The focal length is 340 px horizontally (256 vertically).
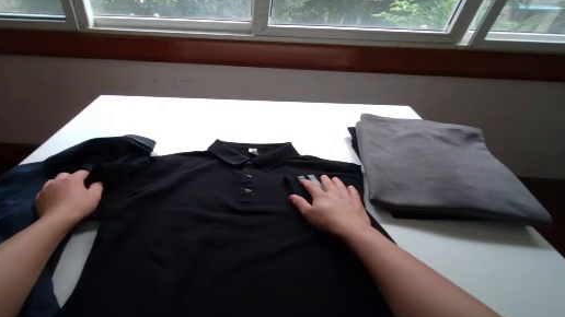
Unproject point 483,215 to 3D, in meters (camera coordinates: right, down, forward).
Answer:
(0.313, 0.120, 0.601)

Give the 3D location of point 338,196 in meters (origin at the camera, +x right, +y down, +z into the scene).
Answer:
(0.084, 0.080, 0.560)

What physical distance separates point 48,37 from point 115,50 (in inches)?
10.60

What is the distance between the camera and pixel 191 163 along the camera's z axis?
0.656 meters

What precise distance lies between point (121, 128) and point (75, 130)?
0.387 feet

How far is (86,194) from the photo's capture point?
48.8cm

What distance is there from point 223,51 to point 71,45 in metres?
0.662

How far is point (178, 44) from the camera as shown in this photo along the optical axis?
143.8 centimetres

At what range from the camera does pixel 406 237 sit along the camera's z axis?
1.849 feet

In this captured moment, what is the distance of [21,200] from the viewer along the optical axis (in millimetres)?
512

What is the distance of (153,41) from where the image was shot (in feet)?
4.591

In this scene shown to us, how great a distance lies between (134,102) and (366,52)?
102.5cm

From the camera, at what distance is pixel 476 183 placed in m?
0.634

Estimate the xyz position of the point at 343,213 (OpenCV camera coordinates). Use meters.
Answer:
(0.085, 0.107, 0.522)

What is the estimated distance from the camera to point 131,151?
633 millimetres

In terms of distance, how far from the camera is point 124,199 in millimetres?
532
